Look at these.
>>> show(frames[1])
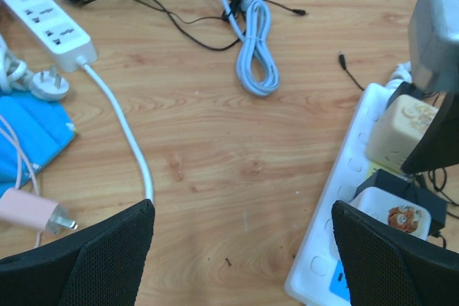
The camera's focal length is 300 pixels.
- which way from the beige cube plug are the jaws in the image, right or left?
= left
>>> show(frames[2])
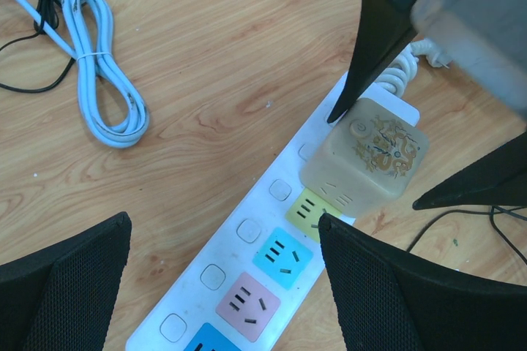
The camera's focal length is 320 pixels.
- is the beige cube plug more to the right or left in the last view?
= right
